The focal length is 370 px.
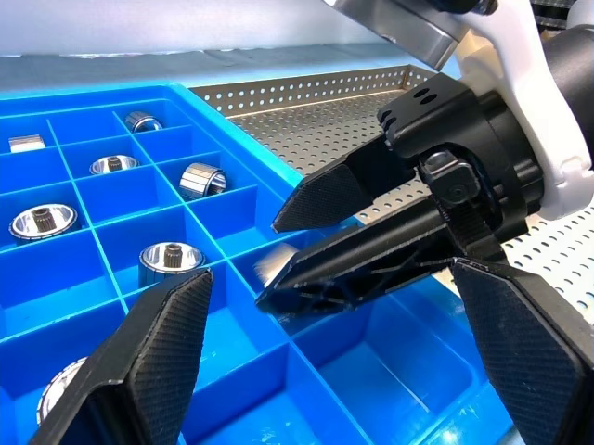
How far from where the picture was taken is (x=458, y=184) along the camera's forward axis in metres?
0.113

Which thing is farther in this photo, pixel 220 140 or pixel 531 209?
pixel 220 140

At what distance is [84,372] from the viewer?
62 millimetres

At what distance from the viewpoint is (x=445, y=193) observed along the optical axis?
0.115 metres

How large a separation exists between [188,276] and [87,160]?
0.744 ft

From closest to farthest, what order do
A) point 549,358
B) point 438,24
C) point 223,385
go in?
point 549,358
point 438,24
point 223,385

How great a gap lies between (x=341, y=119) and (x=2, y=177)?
1.382 ft

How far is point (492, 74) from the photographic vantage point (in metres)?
0.113

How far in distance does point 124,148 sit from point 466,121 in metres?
0.254

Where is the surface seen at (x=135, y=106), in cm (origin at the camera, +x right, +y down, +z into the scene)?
(-14.1, -10.4, 31.9)

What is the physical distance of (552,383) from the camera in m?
0.064

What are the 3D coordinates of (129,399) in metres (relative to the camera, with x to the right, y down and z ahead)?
(-0.028, 0.029, 0.060)

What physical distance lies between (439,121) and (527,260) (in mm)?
274

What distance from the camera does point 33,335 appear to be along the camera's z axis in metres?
0.151

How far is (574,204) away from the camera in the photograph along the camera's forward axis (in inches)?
4.48

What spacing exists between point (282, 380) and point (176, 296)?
113 mm

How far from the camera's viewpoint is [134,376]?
0.200ft

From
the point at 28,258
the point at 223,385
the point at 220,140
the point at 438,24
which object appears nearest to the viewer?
the point at 438,24

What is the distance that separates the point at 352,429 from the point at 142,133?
0.254m

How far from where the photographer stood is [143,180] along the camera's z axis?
256 millimetres

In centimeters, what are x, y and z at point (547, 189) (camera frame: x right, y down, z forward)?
(7.9, -1.1, 11.5)

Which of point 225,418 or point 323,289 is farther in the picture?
point 225,418

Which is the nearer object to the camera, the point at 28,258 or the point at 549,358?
the point at 549,358
